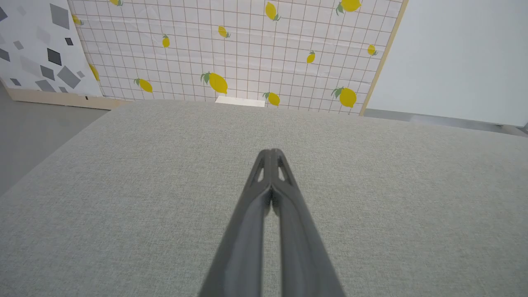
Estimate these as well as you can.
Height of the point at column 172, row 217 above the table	0.0 centimetres.
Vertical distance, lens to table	19.4 centimetres.
